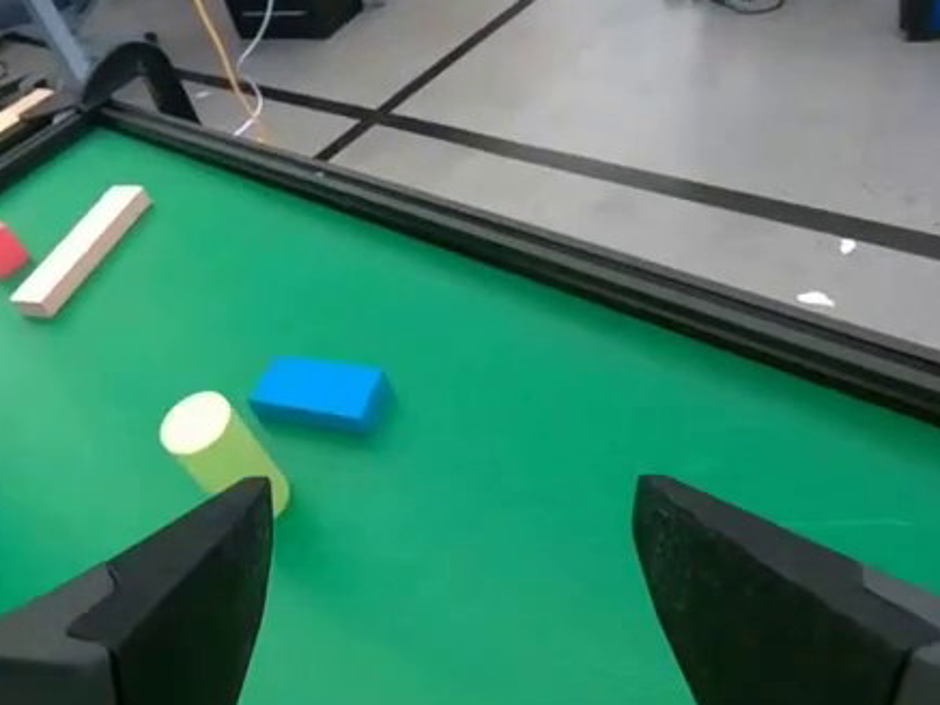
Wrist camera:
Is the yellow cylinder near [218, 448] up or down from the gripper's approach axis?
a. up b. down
b
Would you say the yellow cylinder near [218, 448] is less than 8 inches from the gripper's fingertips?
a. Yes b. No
a
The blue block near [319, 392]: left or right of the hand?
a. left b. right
a
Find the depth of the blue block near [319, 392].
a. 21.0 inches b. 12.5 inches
b
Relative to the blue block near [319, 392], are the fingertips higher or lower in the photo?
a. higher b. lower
b
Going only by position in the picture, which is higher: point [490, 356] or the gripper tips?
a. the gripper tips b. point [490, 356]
b
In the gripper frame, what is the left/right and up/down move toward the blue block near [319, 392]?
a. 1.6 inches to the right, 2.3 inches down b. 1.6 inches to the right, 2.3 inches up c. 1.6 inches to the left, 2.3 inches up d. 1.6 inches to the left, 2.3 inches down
d
